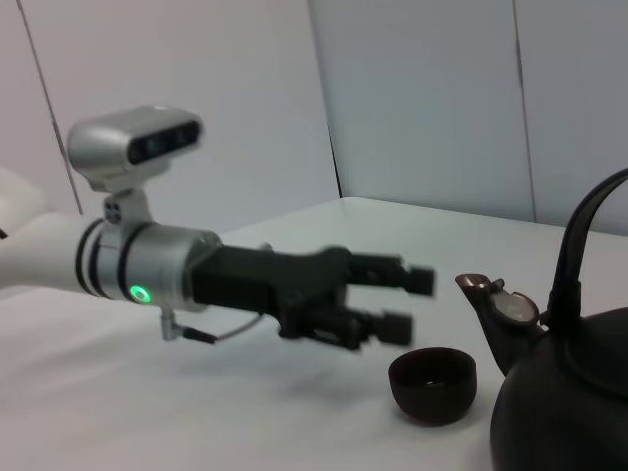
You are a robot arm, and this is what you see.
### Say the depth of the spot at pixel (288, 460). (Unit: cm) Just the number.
34.6

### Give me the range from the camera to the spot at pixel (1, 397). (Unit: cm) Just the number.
49.6

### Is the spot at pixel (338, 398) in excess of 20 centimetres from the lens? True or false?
True.

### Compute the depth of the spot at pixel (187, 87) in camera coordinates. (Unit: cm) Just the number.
84.5

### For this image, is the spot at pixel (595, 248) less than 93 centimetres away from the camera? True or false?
True.

